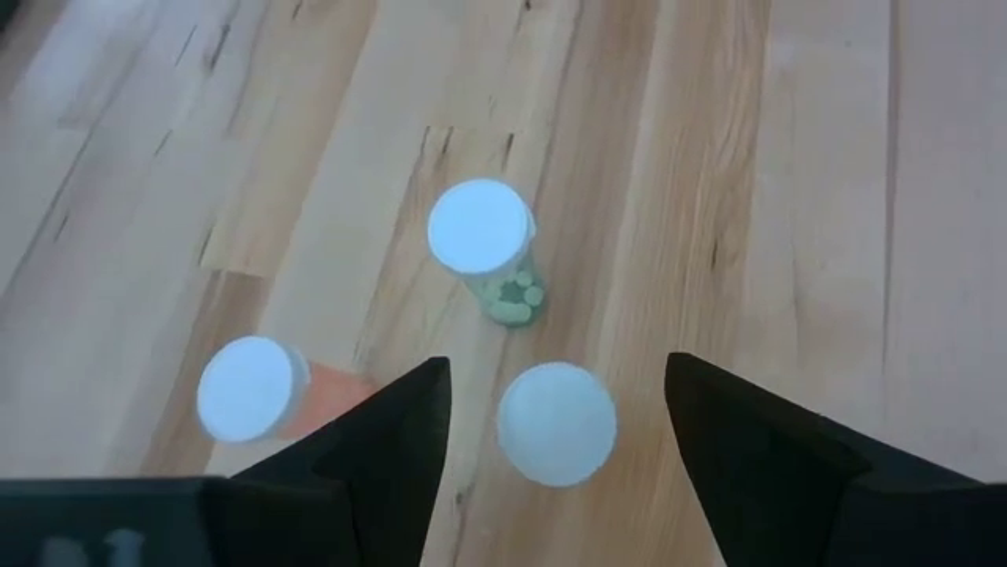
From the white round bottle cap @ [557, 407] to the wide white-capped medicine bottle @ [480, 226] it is 1.9 inches.
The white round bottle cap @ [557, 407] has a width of 1.0 inches.
